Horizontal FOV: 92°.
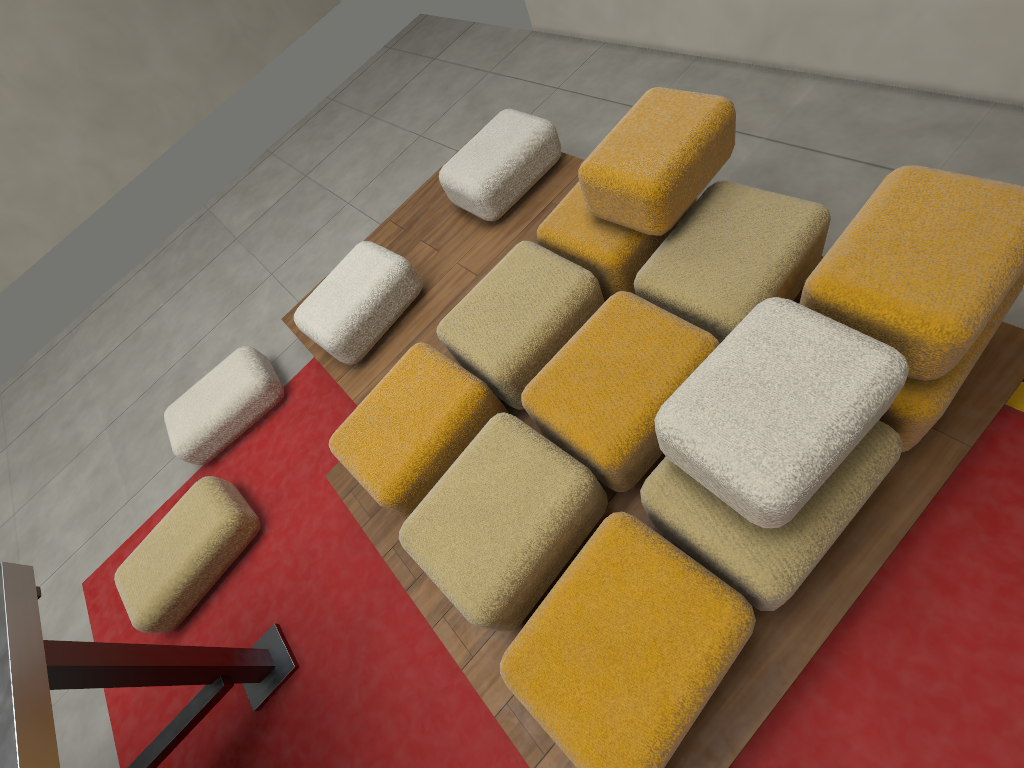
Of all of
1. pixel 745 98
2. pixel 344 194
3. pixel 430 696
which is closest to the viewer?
pixel 430 696

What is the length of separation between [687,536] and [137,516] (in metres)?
2.396

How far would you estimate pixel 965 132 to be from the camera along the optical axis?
5.579ft

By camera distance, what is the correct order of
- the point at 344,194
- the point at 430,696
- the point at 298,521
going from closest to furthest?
the point at 430,696, the point at 298,521, the point at 344,194

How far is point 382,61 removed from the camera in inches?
143.04

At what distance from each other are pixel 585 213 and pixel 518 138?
65.4 cm

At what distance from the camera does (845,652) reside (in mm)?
1156

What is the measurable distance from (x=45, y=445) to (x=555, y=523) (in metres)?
3.160

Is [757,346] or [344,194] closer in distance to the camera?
[757,346]

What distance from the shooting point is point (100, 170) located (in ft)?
13.396

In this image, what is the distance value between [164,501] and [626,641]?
2174mm

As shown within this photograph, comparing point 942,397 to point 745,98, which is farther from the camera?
point 745,98

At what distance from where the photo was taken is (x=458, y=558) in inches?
46.47

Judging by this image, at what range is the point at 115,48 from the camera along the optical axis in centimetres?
378.0

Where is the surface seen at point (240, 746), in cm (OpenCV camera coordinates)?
(-85.6, 114.3, 155.1)

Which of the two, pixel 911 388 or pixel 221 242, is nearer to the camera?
pixel 911 388

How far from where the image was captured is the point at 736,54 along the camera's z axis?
2.252 m

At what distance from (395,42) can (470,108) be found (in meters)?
1.410

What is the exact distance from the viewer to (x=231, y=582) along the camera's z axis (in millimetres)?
1863

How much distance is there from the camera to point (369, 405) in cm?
151.4

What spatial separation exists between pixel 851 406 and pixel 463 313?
1059 millimetres

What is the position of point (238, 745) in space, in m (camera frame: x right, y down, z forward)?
(-0.864, 1.143, 1.554)

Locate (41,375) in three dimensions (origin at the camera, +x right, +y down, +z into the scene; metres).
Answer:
(-3.025, -0.055, 3.162)
